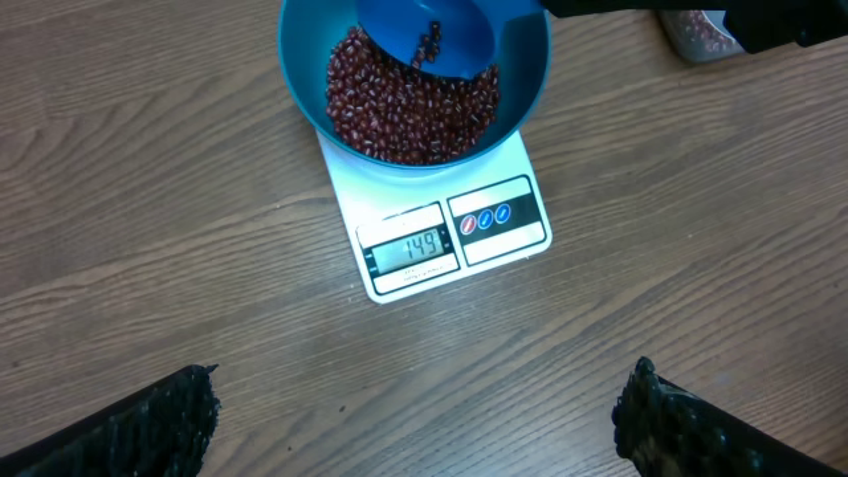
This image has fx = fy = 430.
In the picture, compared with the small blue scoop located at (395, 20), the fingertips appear lower.
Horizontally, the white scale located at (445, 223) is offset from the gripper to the right.
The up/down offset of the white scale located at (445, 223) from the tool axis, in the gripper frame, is 2.5 inches down.
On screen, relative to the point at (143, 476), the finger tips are higher.
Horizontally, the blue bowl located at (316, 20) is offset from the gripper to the left.
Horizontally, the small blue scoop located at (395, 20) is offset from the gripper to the left.
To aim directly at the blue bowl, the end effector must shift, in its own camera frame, up.
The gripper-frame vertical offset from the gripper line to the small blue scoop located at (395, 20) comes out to 3.1 inches up.
